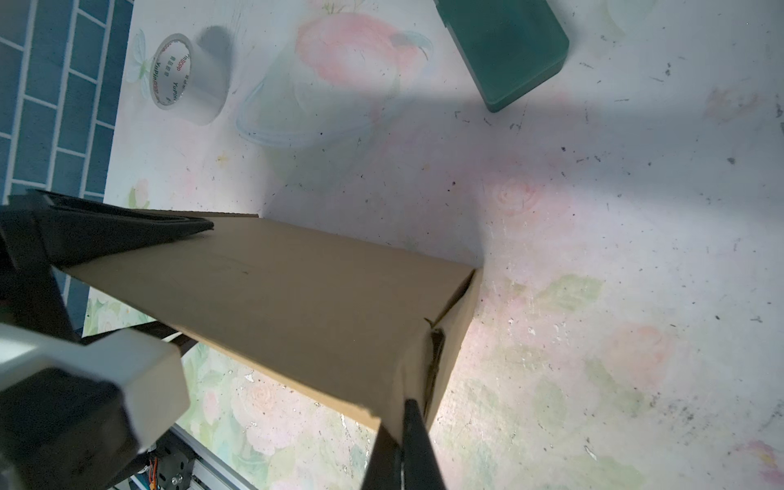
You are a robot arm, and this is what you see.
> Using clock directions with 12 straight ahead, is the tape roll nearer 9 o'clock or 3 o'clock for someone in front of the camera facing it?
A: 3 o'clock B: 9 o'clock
A
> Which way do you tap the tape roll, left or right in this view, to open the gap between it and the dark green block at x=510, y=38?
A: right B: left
B
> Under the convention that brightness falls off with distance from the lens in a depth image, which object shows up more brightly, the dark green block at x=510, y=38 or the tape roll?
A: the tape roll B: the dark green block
B
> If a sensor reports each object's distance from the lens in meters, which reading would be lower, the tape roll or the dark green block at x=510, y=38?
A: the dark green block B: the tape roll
A
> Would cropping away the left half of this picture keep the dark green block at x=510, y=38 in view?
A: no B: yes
B
